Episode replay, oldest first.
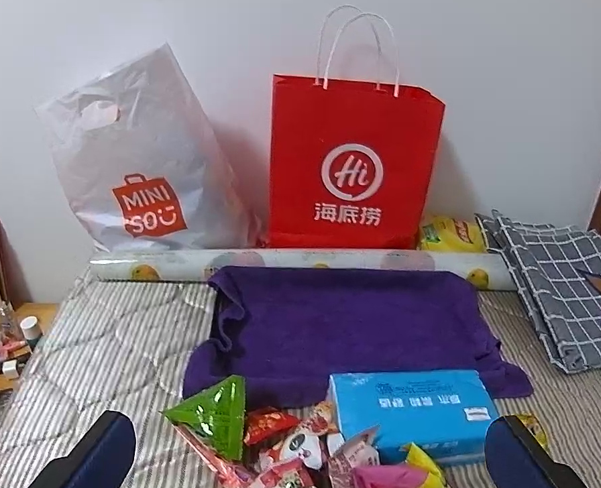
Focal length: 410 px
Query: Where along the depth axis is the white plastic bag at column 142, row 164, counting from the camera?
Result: About 50cm.
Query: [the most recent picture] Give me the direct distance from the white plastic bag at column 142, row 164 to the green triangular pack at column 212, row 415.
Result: About 33cm.
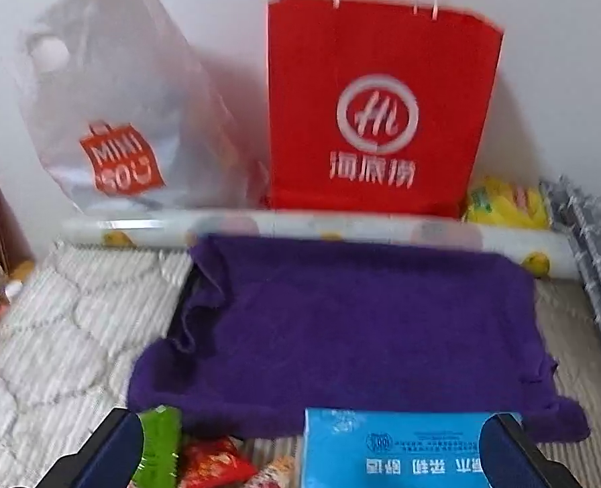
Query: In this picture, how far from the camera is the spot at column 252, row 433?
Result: About 28cm.
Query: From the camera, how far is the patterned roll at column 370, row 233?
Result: About 44cm.
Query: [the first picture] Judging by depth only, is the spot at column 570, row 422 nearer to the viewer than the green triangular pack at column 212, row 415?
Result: No.
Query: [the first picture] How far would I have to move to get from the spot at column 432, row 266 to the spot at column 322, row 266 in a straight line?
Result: About 16cm.
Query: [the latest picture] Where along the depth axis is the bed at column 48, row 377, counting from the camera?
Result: About 33cm.
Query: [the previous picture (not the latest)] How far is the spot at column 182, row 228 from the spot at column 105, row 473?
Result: About 50cm.
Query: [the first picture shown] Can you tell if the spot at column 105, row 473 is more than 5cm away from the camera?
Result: Yes.
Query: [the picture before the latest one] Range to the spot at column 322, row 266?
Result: About 57cm.
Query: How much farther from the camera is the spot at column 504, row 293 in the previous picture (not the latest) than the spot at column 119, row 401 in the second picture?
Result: 30cm.
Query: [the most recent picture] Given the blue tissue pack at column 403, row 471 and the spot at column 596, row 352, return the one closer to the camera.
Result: The blue tissue pack at column 403, row 471.
